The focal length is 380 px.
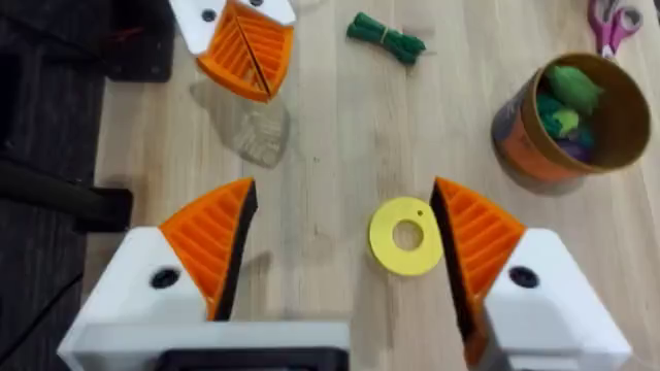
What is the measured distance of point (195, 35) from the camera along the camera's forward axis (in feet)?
0.90

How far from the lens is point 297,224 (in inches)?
16.83

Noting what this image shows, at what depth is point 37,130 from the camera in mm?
1257

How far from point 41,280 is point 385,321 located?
3.890 ft

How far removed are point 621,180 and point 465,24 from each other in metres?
0.30

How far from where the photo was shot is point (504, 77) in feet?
1.69

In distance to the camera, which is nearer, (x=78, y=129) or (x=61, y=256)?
(x=61, y=256)

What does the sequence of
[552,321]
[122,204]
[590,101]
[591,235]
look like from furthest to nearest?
[591,235], [590,101], [122,204], [552,321]

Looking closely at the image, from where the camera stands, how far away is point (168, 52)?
1.463 ft

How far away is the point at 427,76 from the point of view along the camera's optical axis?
1.631 ft

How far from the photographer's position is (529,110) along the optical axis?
15.71 inches

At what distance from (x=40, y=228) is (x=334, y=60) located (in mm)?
1181

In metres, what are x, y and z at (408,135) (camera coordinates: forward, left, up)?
(0.473, -0.093, 0.056)

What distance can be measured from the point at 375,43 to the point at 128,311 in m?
0.46

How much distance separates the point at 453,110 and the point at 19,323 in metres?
1.32

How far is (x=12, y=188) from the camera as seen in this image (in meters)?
0.25

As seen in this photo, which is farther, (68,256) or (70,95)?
(70,95)

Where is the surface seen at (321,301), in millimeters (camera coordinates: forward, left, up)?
(411, 14, -133)

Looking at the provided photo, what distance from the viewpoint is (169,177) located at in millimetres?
419

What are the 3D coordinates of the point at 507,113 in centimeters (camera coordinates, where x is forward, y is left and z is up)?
(44.5, -20.5, 7.8)

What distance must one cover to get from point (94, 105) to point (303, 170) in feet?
3.95

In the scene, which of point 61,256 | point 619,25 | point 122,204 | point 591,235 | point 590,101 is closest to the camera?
point 122,204

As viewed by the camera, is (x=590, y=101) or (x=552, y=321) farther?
(x=590, y=101)
